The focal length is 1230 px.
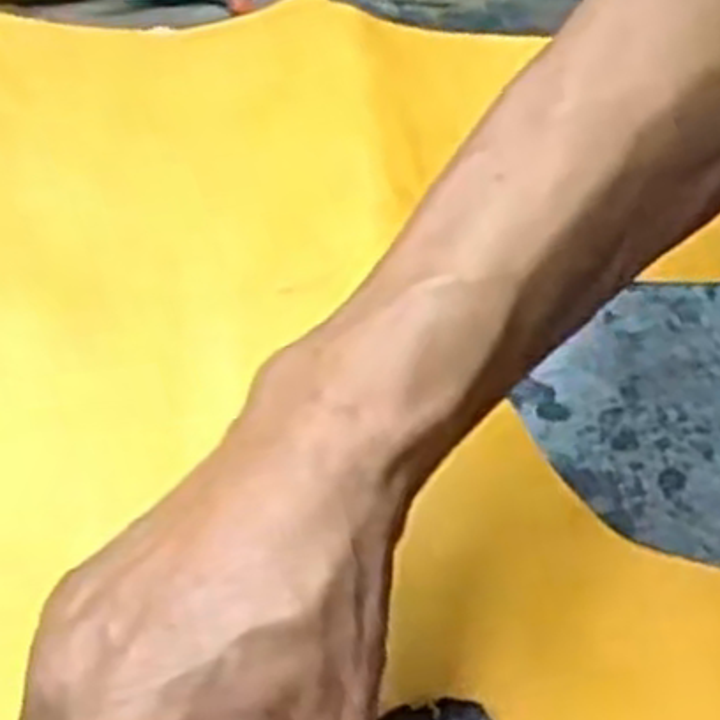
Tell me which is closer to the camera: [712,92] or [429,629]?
[712,92]

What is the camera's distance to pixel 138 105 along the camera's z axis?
0.55 meters

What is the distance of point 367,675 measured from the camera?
0.29m

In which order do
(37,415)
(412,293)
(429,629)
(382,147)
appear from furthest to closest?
1. (382,147)
2. (37,415)
3. (429,629)
4. (412,293)

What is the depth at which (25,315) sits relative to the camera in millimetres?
488

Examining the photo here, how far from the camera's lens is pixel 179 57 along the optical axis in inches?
22.67

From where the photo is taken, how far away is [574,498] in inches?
16.68

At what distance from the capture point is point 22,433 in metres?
0.46

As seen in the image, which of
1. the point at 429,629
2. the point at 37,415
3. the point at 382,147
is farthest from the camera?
the point at 382,147

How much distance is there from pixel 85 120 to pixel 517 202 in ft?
0.91

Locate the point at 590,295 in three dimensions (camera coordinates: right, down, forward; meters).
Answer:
(0.064, -0.018, 0.336)

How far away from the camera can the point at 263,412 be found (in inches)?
12.59

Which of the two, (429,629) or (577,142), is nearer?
(577,142)

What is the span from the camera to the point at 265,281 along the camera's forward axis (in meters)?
0.50

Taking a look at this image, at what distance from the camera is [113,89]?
558 millimetres

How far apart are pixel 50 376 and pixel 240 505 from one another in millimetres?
197

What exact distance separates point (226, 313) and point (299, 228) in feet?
0.17

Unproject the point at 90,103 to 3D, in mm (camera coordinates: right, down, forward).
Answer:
(-117, -113, 548)

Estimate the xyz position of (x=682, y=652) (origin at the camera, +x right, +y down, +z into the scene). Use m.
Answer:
(0.101, 0.092, 0.385)

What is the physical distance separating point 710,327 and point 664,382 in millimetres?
35

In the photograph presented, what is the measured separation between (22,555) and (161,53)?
0.831ft

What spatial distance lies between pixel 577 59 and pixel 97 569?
7.25 inches
